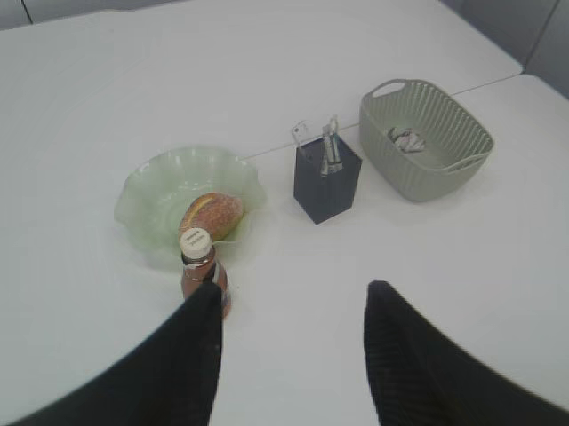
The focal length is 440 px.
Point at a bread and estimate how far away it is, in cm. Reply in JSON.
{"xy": [214, 216], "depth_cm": 60.8}
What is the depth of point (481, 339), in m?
0.575
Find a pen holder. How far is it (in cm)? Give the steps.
Pixel: (328, 182)
Endpoints: (294, 178), (356, 182)
Span in pixels = √((356 - 294)² + (182 - 178)²) = 62 px
True span ≈ 9.5 cm
Distance from the camera = focal length × true span / span in pixels = 440 × 9.5 / 62 = 67.4 cm
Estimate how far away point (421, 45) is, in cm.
100.9
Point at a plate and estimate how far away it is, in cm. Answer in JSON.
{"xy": [147, 209], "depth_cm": 66.7}
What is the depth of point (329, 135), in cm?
62.1
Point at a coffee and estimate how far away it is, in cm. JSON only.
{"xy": [205, 276], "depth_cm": 48.9}
